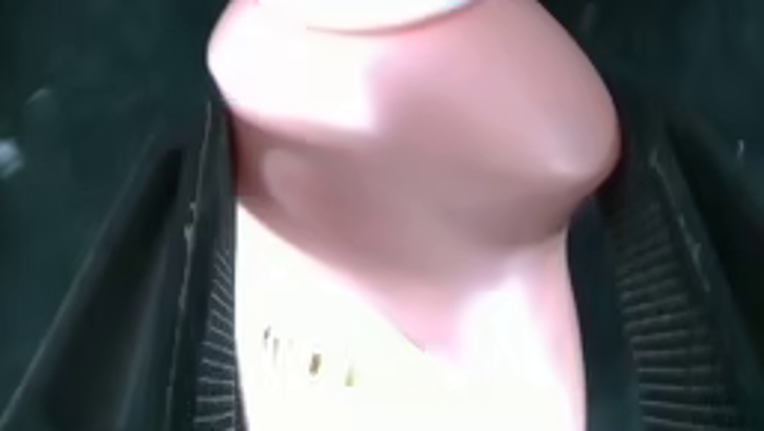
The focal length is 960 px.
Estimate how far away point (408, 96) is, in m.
0.103
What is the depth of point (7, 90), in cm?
16.0
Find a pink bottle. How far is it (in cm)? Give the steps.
Location: (417, 99)
Endpoints: (236, 154), (587, 195)
Apparent size = √((587 - 236)² + (195 - 154)²) = 353 px
Physical size ≈ 4.0 cm
Distance from the camera = focal length × physical size / apparent size = 960 × 4.0 / 353 = 10.9 cm
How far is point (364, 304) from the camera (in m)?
0.115
